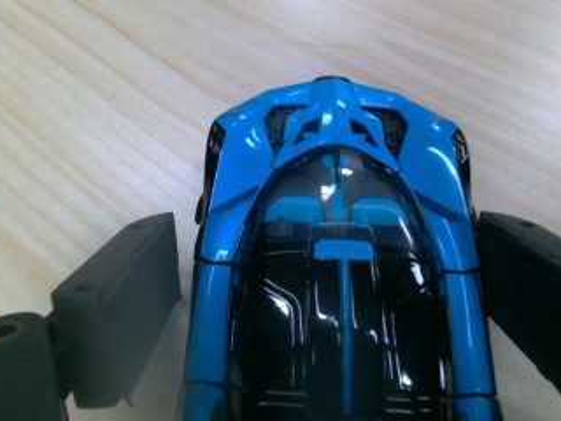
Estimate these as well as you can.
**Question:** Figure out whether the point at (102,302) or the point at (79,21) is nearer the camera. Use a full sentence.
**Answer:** Between the point at (79,21) and the point at (102,302), the one that comes first in depth is the point at (102,302).

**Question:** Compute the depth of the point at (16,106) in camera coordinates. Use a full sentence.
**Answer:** The point at (16,106) is at a depth of 136mm.

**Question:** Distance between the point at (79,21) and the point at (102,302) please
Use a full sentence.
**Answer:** Taking depth into account, the point at (79,21) and the point at (102,302) are 137mm apart.

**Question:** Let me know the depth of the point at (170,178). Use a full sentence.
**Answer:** From the viewpoint of this photo, the point at (170,178) is 122mm away.

